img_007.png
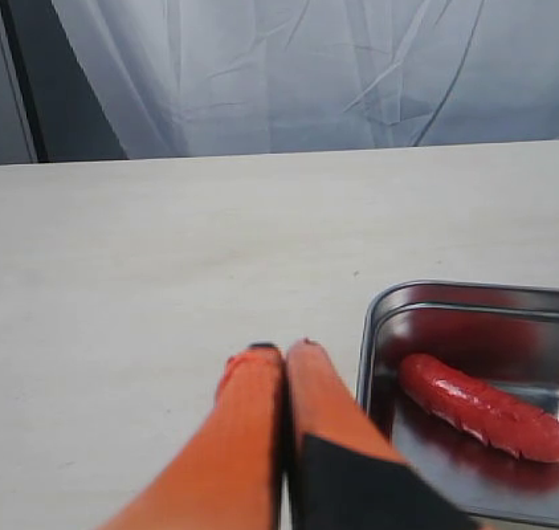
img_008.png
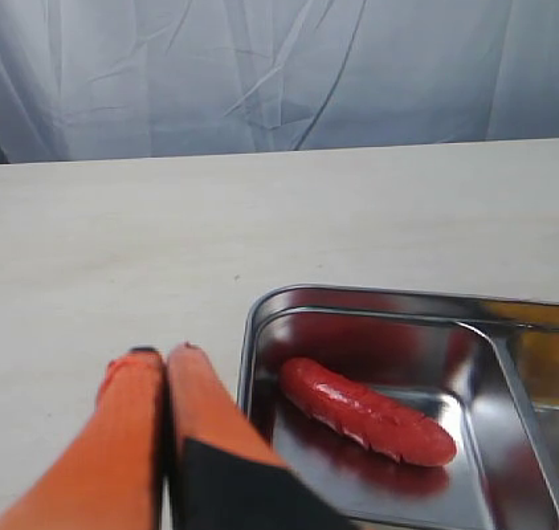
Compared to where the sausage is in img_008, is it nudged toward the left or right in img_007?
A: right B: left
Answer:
A: right
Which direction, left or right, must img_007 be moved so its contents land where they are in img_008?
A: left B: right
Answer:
A: left
